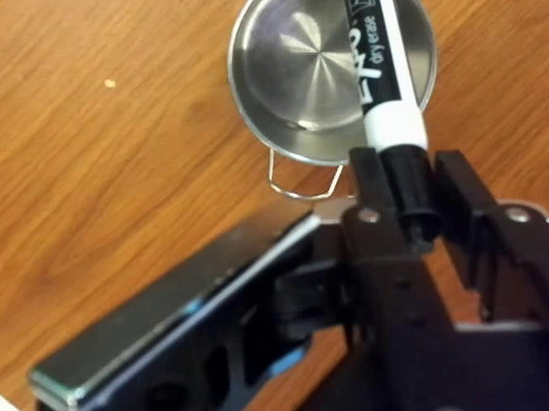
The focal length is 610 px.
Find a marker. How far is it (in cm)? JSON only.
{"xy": [396, 133], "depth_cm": 17.2}
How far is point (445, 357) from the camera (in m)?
0.078
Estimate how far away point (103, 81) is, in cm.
33.2
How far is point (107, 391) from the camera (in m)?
0.080
